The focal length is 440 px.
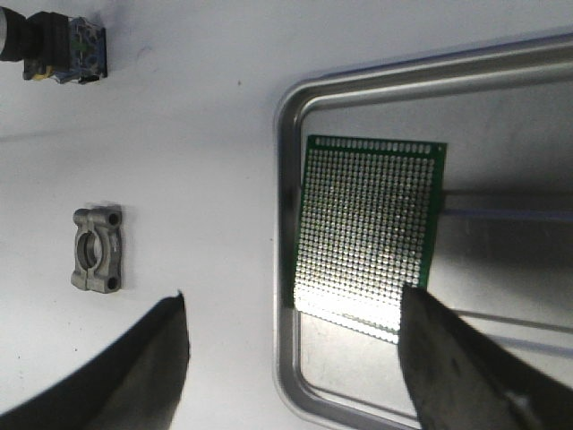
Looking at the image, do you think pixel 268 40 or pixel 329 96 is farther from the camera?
pixel 268 40

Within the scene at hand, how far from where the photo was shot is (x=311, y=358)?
19.9 cm

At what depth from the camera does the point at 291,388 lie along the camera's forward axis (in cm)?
20.0

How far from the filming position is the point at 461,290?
0.525 ft

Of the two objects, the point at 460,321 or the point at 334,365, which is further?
the point at 334,365

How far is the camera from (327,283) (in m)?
0.192

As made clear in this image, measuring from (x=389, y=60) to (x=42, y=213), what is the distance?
0.945 ft

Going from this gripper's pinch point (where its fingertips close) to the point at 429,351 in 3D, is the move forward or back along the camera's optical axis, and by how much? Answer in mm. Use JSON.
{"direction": "back", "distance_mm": 22}

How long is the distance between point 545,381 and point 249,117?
0.174 m

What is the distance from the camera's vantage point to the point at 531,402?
66mm

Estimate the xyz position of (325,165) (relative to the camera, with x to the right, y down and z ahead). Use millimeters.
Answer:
(18, -17, 190)

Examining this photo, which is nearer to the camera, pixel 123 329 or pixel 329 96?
pixel 329 96

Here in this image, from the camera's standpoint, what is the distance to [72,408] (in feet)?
0.224

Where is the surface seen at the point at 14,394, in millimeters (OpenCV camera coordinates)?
(-229, 162, 378)

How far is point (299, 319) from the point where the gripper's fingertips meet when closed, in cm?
8.7

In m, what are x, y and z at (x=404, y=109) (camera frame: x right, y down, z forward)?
(0.046, -0.037, 0.170)

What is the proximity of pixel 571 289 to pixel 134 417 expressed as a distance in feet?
0.436

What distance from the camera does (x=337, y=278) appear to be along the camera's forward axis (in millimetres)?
188

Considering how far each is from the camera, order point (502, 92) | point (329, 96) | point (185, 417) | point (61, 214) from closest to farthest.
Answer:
point (502, 92)
point (329, 96)
point (185, 417)
point (61, 214)

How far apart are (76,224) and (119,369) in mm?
262

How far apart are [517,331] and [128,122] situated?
9.26 inches

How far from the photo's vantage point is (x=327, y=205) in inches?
7.48

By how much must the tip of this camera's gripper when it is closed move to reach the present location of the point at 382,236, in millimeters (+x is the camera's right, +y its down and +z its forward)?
(37, -19, 60)

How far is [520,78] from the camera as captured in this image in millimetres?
147

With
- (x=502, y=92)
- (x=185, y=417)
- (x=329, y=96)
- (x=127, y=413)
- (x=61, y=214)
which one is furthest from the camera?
(x=61, y=214)

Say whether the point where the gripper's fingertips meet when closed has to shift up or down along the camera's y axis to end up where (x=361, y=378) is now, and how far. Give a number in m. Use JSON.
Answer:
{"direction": "down", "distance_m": 0.040}

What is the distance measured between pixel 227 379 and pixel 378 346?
92 millimetres
